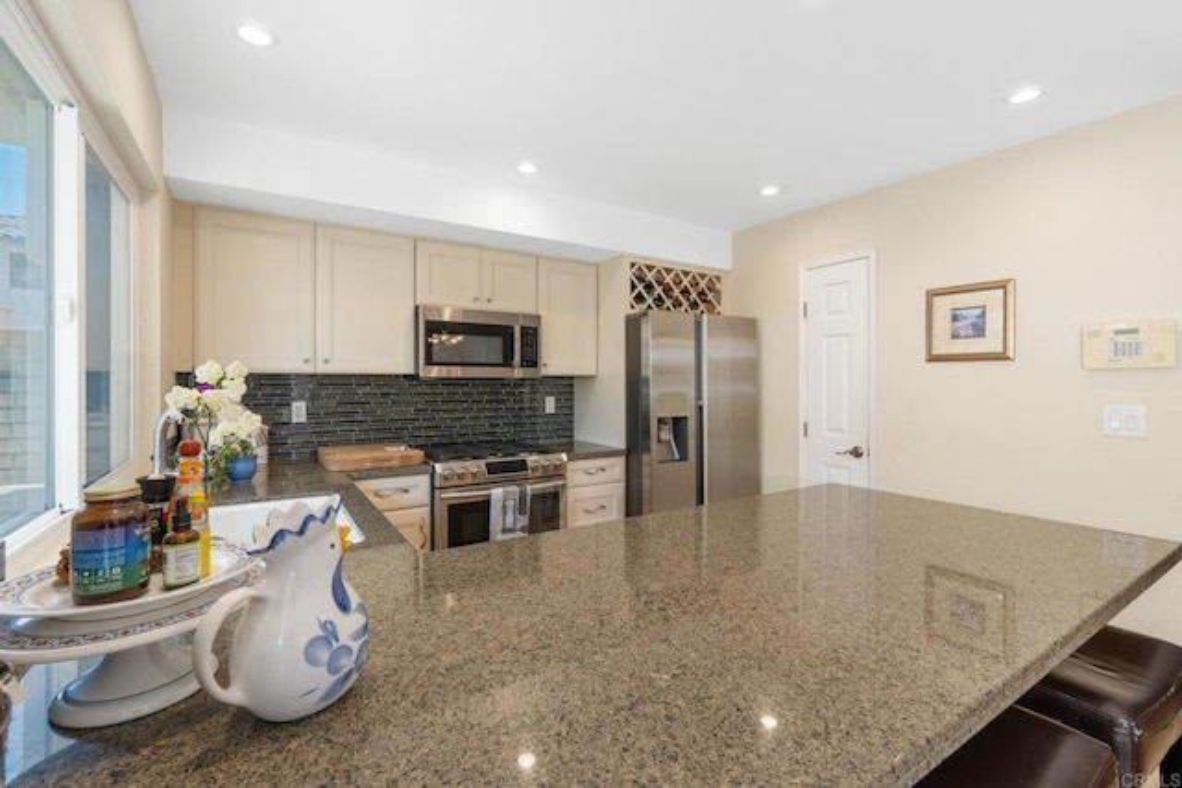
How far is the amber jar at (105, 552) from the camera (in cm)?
64.0
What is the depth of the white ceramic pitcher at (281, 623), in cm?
59.8
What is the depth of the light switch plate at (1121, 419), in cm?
221.7
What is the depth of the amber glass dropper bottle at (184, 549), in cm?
68.4
